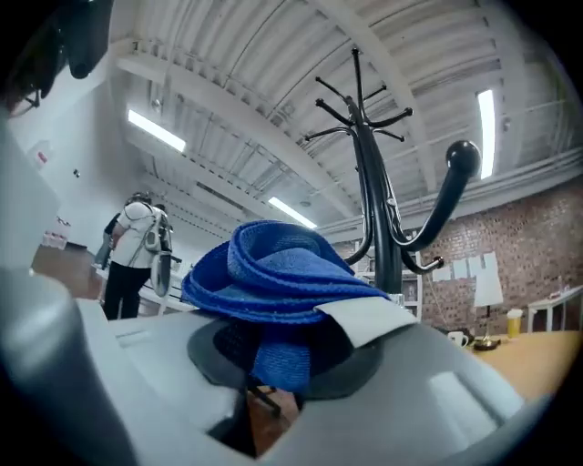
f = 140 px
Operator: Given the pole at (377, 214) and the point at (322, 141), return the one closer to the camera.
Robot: the pole at (377, 214)
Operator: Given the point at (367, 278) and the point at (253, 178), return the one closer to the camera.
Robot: the point at (367, 278)
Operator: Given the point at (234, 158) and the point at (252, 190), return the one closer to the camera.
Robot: the point at (234, 158)
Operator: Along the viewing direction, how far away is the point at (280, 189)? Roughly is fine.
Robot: roughly 2.9 m
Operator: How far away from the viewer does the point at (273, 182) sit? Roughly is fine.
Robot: roughly 2.7 m
